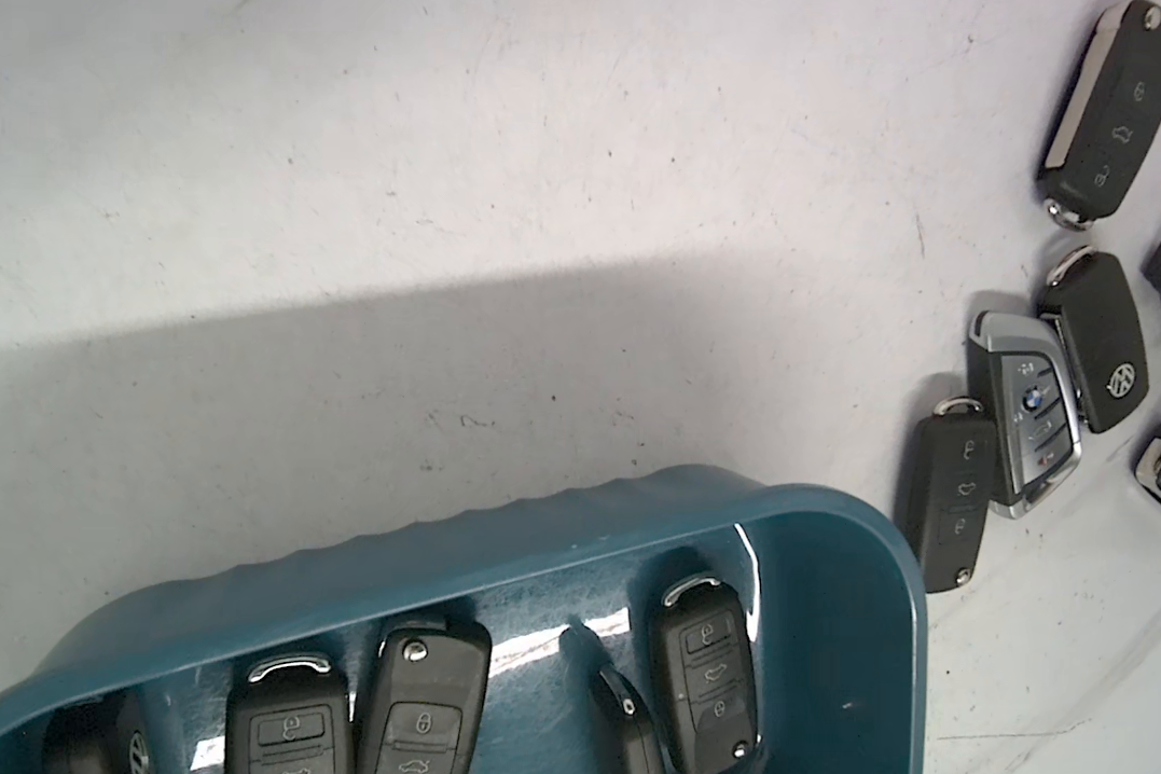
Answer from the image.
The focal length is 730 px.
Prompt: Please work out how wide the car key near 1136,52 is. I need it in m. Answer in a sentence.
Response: The width across the car key near 1136,52 works out to 0.032 metres.

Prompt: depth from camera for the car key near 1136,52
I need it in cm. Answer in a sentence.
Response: The car key near 1136,52 appears at a camera distance of 23.6 centimetres.

